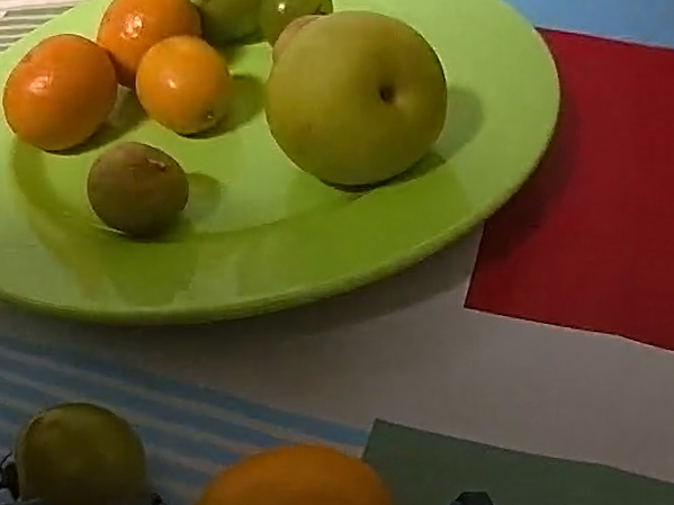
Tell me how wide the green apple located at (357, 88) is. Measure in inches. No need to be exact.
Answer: 2 in
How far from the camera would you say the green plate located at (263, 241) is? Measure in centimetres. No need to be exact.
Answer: 18 cm
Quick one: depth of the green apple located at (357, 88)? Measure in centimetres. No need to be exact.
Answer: 17 cm
